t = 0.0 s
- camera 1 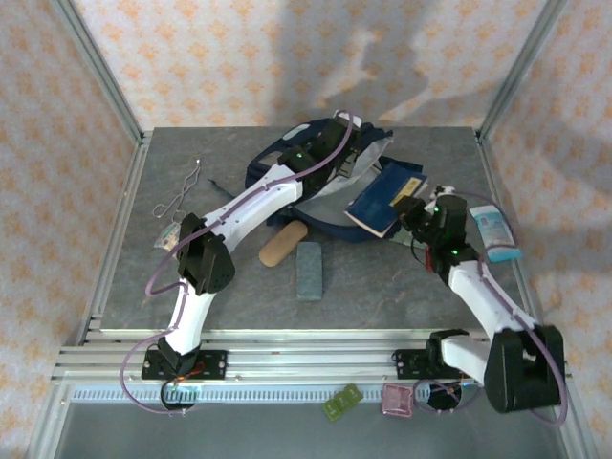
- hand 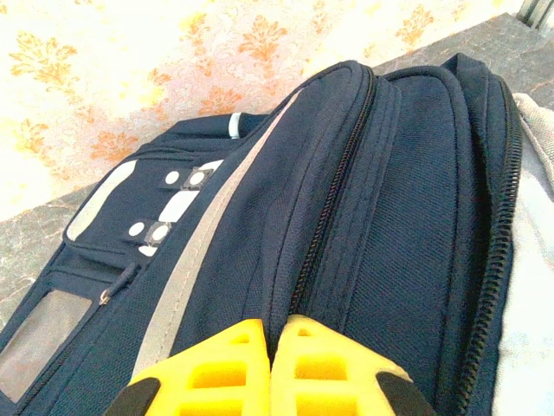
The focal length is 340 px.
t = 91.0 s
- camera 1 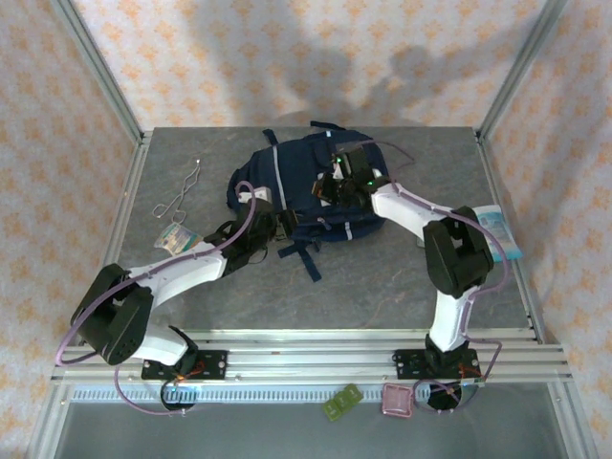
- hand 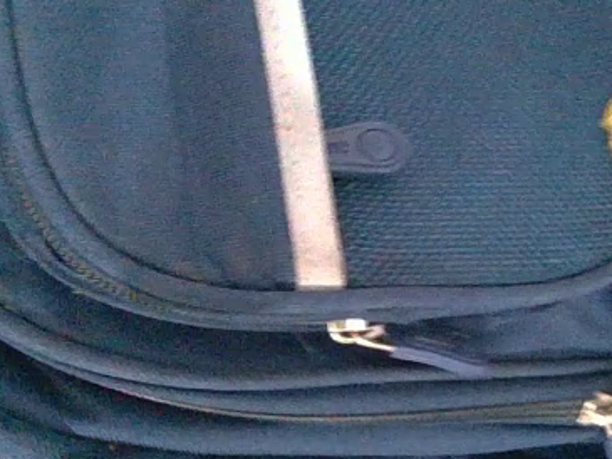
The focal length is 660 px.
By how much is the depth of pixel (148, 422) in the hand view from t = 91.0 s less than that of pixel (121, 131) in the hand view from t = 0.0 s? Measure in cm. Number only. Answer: 24.1
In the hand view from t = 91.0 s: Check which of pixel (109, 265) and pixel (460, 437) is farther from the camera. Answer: pixel (460, 437)
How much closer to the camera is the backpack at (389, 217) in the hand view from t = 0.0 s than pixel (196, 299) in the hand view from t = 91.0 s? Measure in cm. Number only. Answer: 2.5
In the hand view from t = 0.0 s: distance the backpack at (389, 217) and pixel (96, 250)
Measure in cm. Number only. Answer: 29.3
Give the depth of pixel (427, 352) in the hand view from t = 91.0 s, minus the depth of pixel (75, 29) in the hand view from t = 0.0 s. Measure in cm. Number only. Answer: -14.5
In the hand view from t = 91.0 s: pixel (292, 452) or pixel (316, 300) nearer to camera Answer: pixel (316, 300)
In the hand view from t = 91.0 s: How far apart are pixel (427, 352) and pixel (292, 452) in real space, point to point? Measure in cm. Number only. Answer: 4.4
